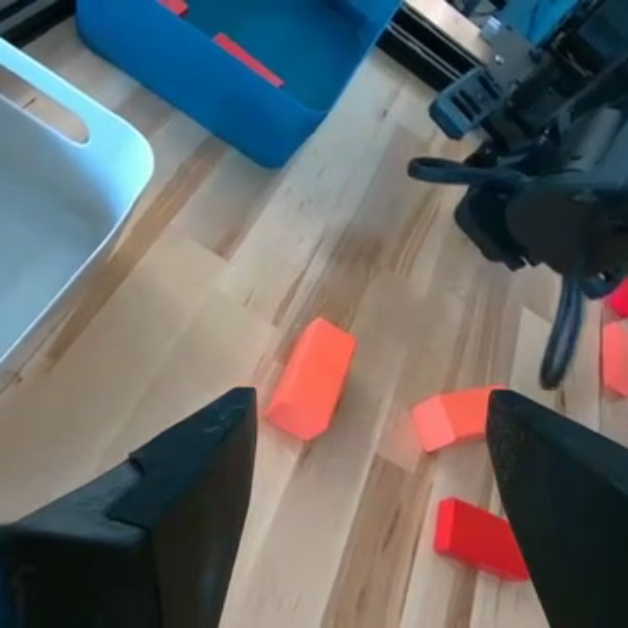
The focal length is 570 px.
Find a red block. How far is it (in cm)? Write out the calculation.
Pixel: (473, 539)
Opposite edges: (473, 566), (494, 514)
Span in the image = √((494 - 473)² + (566 - 514)²) = 56 px
True span ≈ 3.3 cm
Distance = focal length · true span / span in the image = 570 · 3.3 / 56 = 33.6 cm
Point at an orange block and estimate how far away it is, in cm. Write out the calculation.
Pixel: (311, 386)
Opposite edges: (291, 432), (336, 328)
Span in the image = √((336 - 291)² + (432 - 328)²) = 113 px
True span ≈ 6.5 cm
Distance = focal length · true span / span in the image = 570 · 6.5 / 113 = 32.8 cm
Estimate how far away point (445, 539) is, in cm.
32.6
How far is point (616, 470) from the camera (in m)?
0.073
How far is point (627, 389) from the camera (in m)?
0.482
